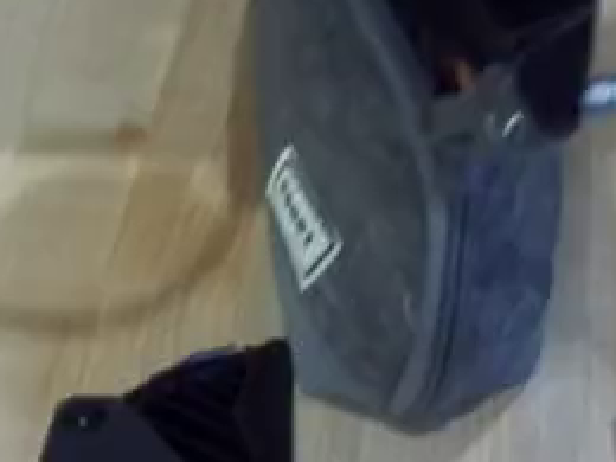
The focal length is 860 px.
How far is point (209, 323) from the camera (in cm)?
28.1
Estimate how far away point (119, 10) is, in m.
0.34
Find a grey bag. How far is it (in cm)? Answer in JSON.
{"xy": [422, 48], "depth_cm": 19.4}
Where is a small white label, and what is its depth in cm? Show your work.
Position in the image: (311, 242)
Opposite edges: (280, 154), (323, 274)
Size in pixels = sqrt((323 - 280)^2 + (274 - 154)^2) = 127 px
Actual size ≈ 3.8 cm
Depth = focal length * actual size / size in pixels = 860 * 3.8 / 127 = 25.7 cm
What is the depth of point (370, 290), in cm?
22.7
